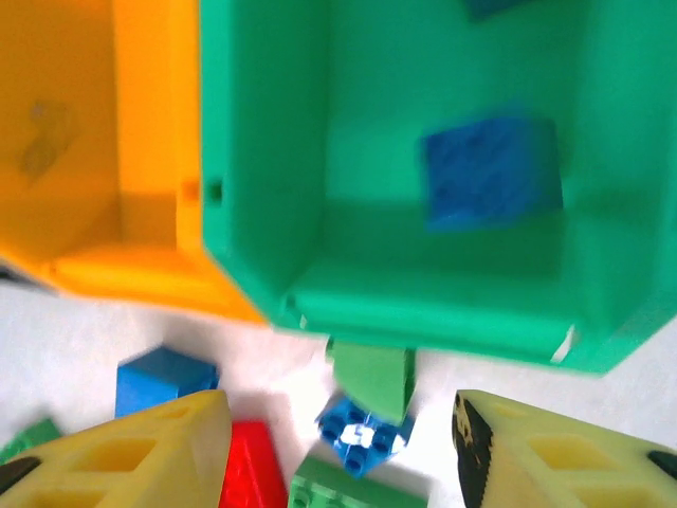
Input: If the robot picked up the green lego seen at (x=321, y=486), would it need to carry it left or right to reach the blue brick seen at (x=161, y=376)?
(a) left (b) right
Output: a
Input: Horizontally, is the gripper to the left or right of the red lego seen at (x=252, y=482) in the frame?
(a) left (b) right
Output: b
Input: Down or up — which way should the gripper shift in the frame to retreat from the red lego seen at (x=252, y=482)?
(a) down (b) up
Output: b
Input: Which vertical direction in the image is the green lego seen at (x=321, y=486) from the blue brick seen at (x=161, y=376)? Select up or down.
(a) down (b) up
Output: a
